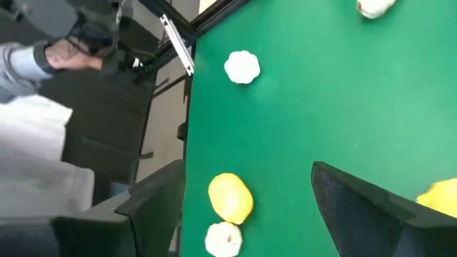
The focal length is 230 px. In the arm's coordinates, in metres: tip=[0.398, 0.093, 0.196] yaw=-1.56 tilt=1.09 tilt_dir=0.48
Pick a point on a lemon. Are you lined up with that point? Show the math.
Lemon: pixel (230, 196)
Spot straight below the gripper: (363, 224)
Error right in the image ≈ -0.134 m
Error up in the image ≈ 0.041 m
Image right, in the arm's axes = (cos(yaw), sin(yaw)) = (cos(-1.56), sin(-1.56)) = (0.011, -1.000)
Image up, in the arm's axes = (-sin(yaw), cos(yaw)) = (1.000, 0.011)
Move = error right × image right + error up × image up = -0.134 × (0.011, -1.000) + 0.041 × (1.000, 0.011) = (0.040, 0.134) m
Goal = tip + move = (0.398, 0.093) + (0.040, 0.134) = (0.438, 0.227) m
Length of the move = √(0.040² + 0.134²) = 0.140 m
Lined up (within 0.02 m)? 0.140 ≥ 0.02, so no
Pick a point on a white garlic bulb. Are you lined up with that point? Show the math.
White garlic bulb: pixel (223, 240)
Spot straight below the gripper: (363, 224)
Error right in the image ≈ -0.154 m
Error up in the image ≈ -0.007 m
Image right, in the arm's axes = (cos(yaw), sin(yaw)) = (cos(-1.56), sin(-1.56)) = (0.011, -1.000)
Image up, in the arm's axes = (-sin(yaw), cos(yaw)) = (1.000, 0.011)
Move = error right × image right + error up × image up = -0.154 × (0.011, -1.000) + (-0.007) × (1.000, 0.011) = (-0.009, 0.154) m
Goal = tip + move = (0.398, 0.093) + (-0.009, 0.154) = (0.389, 0.247) m
Length of the move = √((-0.009)² + 0.154²) = 0.154 m
Lined up (within 0.02 m)? 0.154 ≥ 0.02, so no
